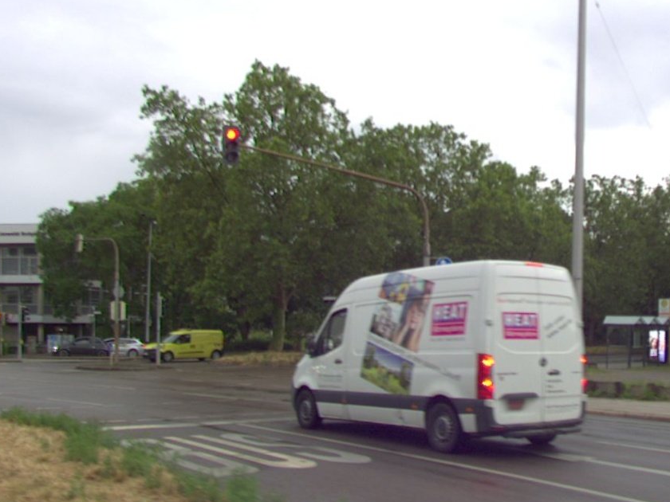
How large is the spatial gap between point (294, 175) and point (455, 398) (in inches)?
1224

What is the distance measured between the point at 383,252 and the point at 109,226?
101ft

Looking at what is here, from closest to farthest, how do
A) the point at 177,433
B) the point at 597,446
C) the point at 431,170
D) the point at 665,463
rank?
the point at 665,463 < the point at 597,446 < the point at 177,433 < the point at 431,170

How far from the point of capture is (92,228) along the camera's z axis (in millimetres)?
66621

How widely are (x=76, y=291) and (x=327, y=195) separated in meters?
28.9

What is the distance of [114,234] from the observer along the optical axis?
6424 centimetres

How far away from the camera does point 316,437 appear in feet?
43.4

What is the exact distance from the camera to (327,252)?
45.3 meters

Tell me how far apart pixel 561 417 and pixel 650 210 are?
224ft

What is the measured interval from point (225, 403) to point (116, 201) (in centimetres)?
5026

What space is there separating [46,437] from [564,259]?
158 feet

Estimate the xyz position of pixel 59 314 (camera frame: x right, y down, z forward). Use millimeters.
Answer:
(-23081, 5420, 71732)

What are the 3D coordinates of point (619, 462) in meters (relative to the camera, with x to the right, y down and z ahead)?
(3.68, 2.66, 9.77)

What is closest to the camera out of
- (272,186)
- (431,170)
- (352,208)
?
(272,186)

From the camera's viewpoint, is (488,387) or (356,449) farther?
(356,449)

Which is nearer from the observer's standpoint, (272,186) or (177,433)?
(177,433)

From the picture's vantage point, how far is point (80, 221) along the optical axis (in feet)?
215

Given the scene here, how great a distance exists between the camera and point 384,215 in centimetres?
4234

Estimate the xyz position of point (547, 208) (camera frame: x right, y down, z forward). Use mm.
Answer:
(18126, -3613, 66607)

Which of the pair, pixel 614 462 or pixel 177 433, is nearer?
pixel 614 462

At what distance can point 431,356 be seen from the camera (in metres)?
10.8

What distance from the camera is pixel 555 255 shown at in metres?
56.3

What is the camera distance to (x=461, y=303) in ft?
34.5
